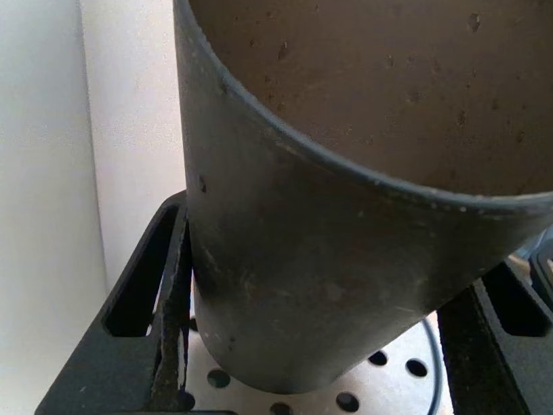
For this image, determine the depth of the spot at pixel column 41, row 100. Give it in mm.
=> 104 mm.
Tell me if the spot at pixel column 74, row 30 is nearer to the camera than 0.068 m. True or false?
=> False.
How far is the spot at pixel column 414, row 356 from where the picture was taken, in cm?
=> 17.6 cm.
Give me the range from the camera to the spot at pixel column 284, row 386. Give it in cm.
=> 15.9 cm.
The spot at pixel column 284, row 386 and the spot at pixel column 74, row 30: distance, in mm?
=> 130 mm.
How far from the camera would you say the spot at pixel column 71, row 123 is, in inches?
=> 4.4 in.
